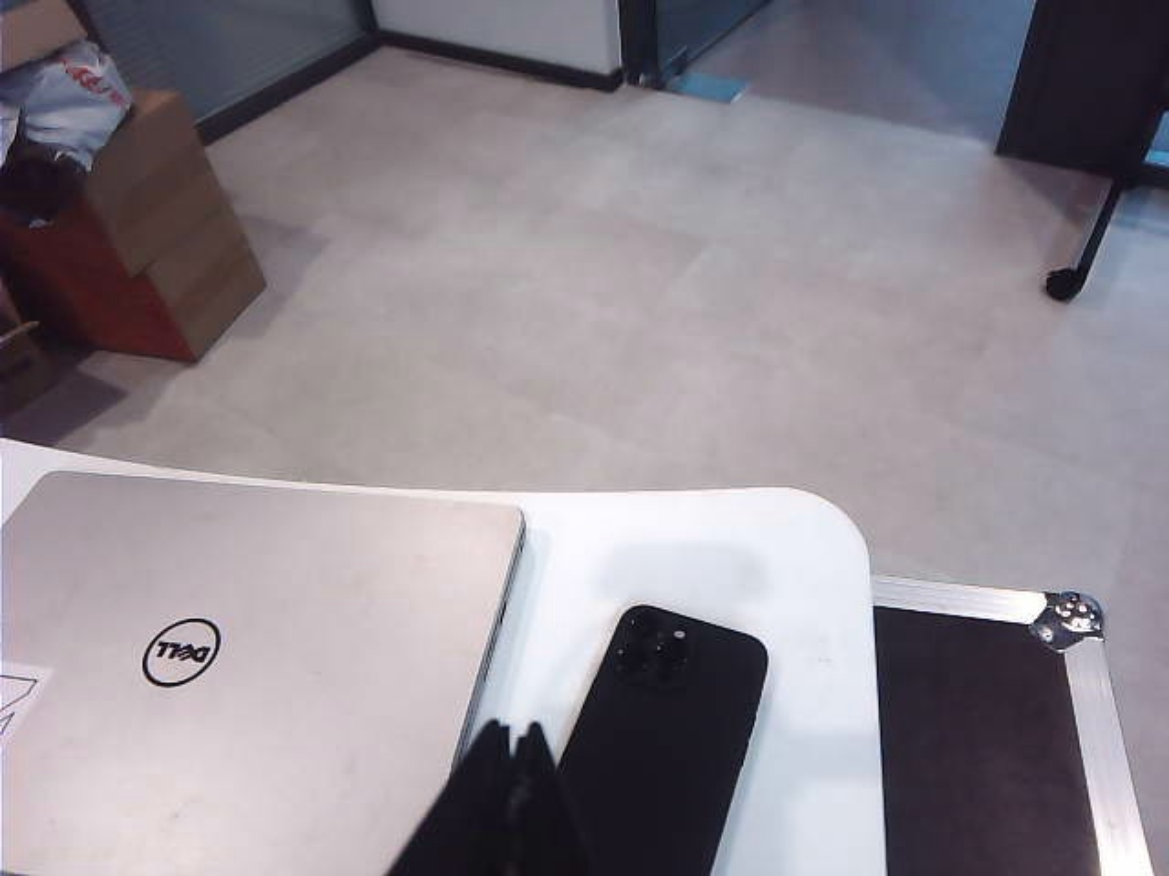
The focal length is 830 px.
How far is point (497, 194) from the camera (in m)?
2.120
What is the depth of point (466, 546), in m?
0.473
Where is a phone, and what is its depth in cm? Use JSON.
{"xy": [654, 752], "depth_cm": 39.2}
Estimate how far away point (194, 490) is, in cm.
52.1
